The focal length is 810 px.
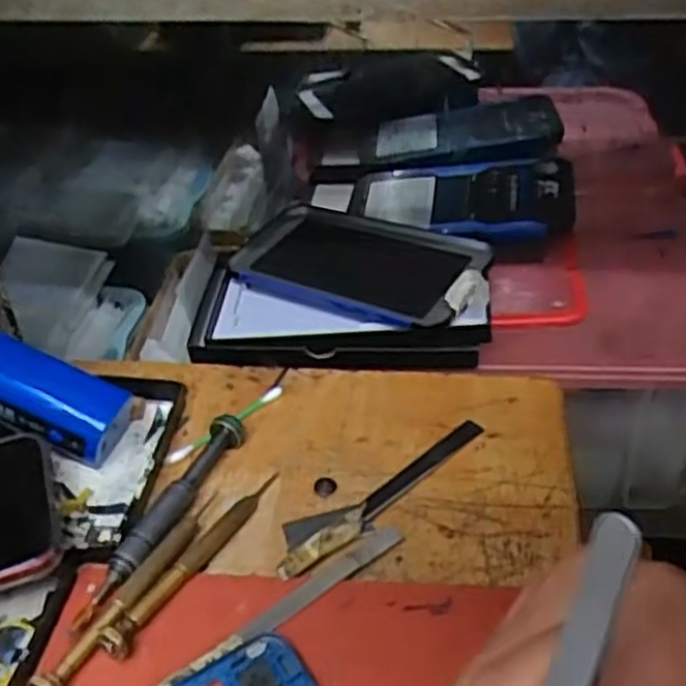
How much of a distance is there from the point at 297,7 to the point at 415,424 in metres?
0.207

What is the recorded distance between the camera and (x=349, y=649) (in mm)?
318

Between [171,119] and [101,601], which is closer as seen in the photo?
[101,601]

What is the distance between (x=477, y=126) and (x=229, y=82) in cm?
22.4

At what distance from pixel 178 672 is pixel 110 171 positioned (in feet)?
1.824

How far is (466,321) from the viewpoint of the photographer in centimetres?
46.9

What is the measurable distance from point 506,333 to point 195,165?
0.411m

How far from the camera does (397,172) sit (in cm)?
60.4

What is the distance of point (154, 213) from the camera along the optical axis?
0.736 m

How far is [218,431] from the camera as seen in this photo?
399 millimetres

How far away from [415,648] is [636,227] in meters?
0.370

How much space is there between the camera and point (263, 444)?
1.343 feet

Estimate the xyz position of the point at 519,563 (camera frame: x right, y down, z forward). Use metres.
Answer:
(0.076, 0.094, 0.348)

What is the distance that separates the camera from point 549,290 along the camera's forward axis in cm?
52.4

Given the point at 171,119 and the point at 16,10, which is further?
the point at 171,119

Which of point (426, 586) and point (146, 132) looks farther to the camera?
point (146, 132)

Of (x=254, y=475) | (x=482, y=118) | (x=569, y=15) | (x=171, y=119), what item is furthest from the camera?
(x=171, y=119)

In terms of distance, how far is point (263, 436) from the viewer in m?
0.414

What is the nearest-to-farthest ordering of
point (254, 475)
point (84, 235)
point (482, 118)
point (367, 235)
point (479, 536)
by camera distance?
point (479, 536) → point (254, 475) → point (367, 235) → point (482, 118) → point (84, 235)

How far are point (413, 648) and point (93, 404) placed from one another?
0.183 m

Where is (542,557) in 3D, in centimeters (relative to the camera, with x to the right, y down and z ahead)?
(8.6, 9.2, 35.0)

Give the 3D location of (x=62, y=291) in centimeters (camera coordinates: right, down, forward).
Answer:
(-21.3, -4.0, 62.4)

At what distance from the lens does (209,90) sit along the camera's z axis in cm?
72.1
